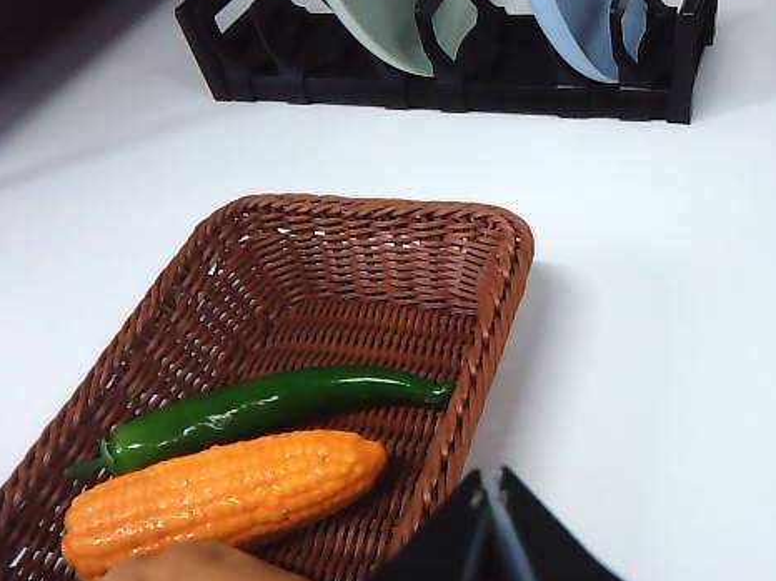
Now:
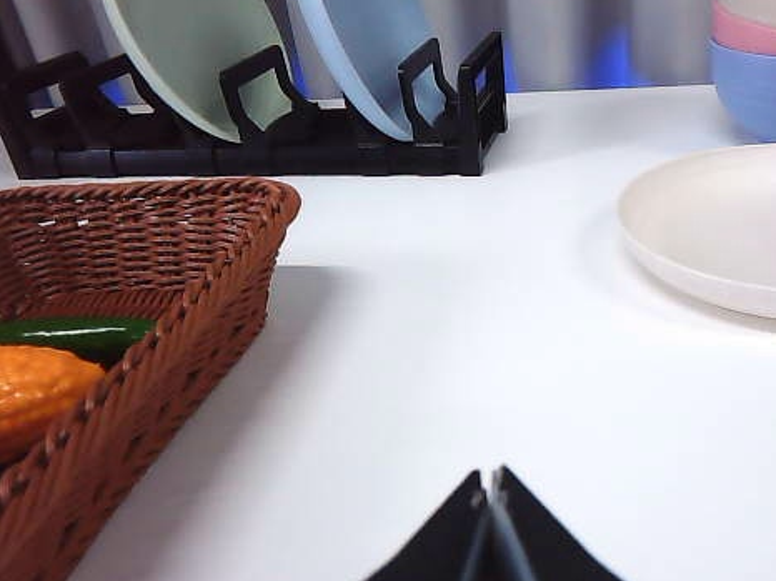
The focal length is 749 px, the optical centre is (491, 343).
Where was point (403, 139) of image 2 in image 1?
[605, 81]
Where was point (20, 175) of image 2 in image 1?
[216, 96]
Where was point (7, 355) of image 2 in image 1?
[309, 447]
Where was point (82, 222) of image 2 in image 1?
[318, 233]
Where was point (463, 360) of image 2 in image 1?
[693, 412]
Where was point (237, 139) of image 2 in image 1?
[429, 72]
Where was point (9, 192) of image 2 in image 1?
[251, 202]
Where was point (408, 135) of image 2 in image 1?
[612, 78]
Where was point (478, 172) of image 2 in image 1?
[688, 118]
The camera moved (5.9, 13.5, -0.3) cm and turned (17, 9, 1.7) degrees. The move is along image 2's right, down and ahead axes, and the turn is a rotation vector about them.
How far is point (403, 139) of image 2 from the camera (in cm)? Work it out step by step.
Match in image 1: (605, 81)
Lens distortion: small
Corrected for the turn = (605, 81) rotated by (-17, -9, -1.7) degrees = (479, 314)
Shift in y = 314 − 139 = 175 px
Pixels from centre = 314 − 343 = -29 px
Depth = (focal length × move down − pixels from centre × move ahead) / shift = (749 × 13.5 − (-29) × (-0.3)) / 175 = (10111.5 − 8.7) / 175 = 10102.8 / 175 = 57.7 cm
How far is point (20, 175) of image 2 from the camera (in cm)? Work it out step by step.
Match in image 1: (216, 96)
Lens distortion: small
Corrected for the turn = (216, 96) rotated by (-17, -9, -1.7) degrees = (87, 328)
Shift in y = 328 − 175 = 153 px
Pixels from centre = 328 − 343 = -15 px
Depth = (focal length × move down − pixels from centre × move ahead) / shift = (749 × 13.5 − (-15) × (-0.3)) / 153 = (10111.5 − 4.5) / 153 = 10107 / 153 = 66.1 cm
